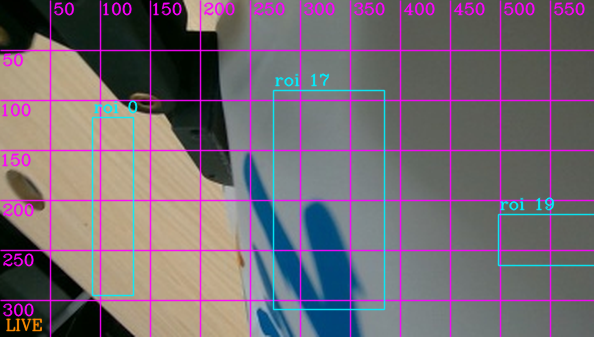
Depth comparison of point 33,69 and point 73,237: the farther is point 73,237.
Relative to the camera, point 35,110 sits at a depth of 291 millimetres.
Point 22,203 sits 378 millimetres from the camera.
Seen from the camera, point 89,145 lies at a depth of 286 millimetres.
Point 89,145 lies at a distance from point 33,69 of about 66 millimetres.
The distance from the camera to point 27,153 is 328 millimetres.
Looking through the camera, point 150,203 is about 293 millimetres away.
